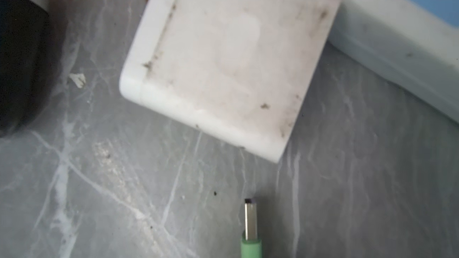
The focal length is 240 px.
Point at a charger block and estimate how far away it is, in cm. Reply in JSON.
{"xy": [236, 25], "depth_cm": 7.3}
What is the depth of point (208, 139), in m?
0.104
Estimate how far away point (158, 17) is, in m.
0.073
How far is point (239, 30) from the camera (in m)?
0.073
